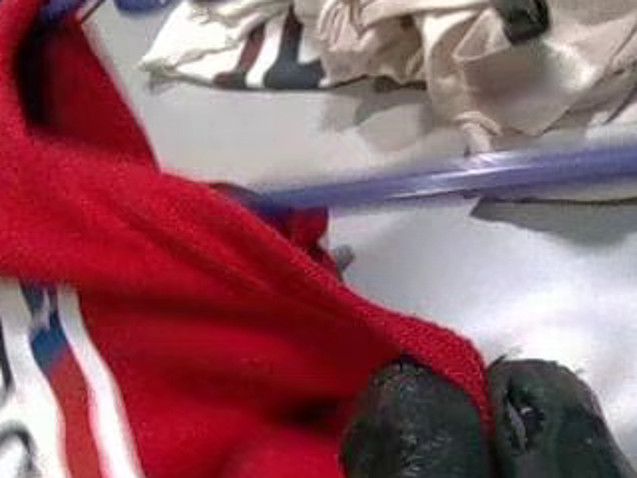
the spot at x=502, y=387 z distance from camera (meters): 0.081
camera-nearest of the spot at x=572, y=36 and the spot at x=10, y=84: spot at x=10, y=84
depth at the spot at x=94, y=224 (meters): 0.162
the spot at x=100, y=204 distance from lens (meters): 0.163
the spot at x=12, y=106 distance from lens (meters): 0.198
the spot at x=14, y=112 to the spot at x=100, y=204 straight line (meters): 0.048
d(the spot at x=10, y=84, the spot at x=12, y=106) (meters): 0.010
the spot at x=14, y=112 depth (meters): 0.195
